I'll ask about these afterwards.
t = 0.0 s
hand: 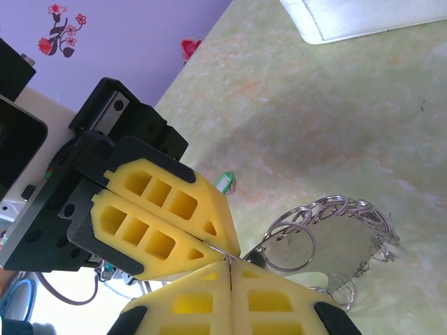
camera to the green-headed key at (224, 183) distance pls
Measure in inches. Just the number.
15.2
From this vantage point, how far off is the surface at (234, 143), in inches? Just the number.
16.3
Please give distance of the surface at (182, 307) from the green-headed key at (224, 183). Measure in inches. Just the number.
12.4
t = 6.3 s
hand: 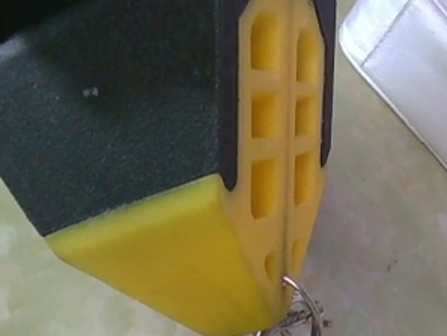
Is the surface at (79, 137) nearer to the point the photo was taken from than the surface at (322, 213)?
yep
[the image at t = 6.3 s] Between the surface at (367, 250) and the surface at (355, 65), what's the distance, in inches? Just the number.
6.5
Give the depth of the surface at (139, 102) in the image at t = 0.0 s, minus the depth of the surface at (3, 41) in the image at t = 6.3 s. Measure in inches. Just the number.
2.1
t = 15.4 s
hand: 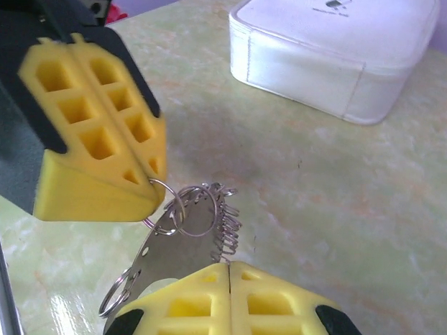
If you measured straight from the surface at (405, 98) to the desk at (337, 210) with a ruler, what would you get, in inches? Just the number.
9.3
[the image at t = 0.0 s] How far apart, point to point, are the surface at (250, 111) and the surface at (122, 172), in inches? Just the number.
12.8
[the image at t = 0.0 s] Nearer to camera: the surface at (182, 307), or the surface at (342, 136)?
surface at (182, 307)
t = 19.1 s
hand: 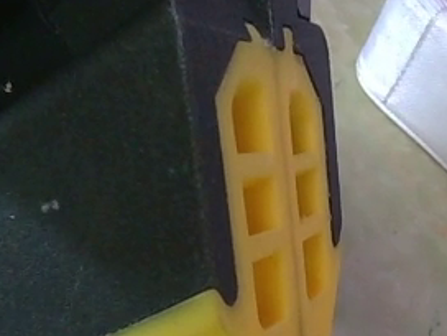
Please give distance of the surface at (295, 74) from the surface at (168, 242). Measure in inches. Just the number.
1.6
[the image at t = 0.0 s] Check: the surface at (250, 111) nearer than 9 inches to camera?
nope
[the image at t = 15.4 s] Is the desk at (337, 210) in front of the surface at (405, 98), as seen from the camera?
yep
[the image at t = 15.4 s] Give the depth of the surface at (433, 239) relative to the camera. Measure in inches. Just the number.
11.3
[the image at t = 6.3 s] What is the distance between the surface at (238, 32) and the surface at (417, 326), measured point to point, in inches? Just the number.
12.4
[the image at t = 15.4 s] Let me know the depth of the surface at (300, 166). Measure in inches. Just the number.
13.7
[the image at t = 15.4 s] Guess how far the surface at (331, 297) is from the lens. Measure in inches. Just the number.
10.2
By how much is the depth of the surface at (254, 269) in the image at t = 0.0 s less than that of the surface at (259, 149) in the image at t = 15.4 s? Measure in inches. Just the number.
11.2
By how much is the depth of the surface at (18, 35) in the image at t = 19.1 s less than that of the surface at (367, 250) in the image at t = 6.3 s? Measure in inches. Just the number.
11.1
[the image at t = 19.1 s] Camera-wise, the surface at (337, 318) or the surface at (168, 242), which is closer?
surface at (168, 242)
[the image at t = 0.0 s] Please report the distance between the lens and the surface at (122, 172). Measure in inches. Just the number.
4.7
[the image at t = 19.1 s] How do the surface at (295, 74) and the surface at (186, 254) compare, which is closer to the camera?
surface at (186, 254)
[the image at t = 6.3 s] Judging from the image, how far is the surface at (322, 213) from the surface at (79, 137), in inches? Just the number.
11.8
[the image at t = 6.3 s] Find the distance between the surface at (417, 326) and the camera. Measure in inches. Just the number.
14.0
